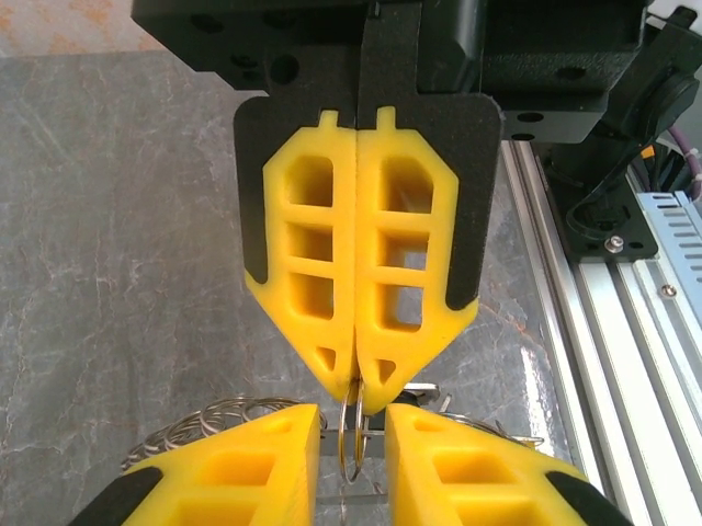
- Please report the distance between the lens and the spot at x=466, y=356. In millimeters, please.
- It's roughly 311 mm from the lens.
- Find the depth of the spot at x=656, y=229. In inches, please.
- Roughly 14.2 in.
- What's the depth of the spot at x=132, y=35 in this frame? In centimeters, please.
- Roughly 62.2 cm from the viewpoint.
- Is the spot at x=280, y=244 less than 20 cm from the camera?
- yep
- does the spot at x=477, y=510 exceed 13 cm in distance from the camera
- nope
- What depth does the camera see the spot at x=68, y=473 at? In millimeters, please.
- Around 284 mm.
